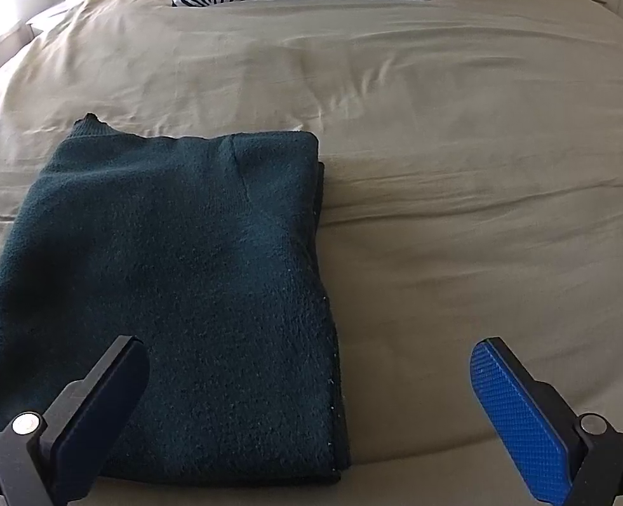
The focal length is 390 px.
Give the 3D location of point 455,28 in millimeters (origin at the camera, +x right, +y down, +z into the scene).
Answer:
(233, -358, 530)

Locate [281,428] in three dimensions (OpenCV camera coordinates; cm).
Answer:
(-1.3, 7.6, 15.9)

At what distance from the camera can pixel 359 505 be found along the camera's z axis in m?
0.163

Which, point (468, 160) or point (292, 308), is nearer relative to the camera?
point (292, 308)

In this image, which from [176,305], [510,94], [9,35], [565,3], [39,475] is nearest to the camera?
[39,475]

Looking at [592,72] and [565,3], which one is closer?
[592,72]

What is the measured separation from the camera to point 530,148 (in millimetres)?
334

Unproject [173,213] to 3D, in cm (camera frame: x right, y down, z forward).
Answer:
(-9.0, -2.5, 24.6)

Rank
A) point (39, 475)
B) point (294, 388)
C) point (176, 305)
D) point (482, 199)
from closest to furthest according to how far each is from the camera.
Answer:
point (39, 475) < point (294, 388) < point (176, 305) < point (482, 199)

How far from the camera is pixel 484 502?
0.156m

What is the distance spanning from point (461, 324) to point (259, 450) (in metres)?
0.141

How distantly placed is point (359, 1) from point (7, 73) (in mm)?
745

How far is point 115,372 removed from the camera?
0.292ft

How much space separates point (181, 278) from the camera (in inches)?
8.56

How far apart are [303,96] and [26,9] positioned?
210.9cm

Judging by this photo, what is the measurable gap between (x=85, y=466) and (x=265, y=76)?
1.508ft

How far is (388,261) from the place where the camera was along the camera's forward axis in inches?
10.23

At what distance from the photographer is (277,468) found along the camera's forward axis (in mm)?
150

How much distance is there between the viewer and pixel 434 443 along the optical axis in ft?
0.595

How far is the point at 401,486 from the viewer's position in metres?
0.168

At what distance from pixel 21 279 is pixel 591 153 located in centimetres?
51.4

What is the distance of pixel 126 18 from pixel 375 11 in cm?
54.6

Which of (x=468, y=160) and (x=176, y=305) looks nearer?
(x=176, y=305)
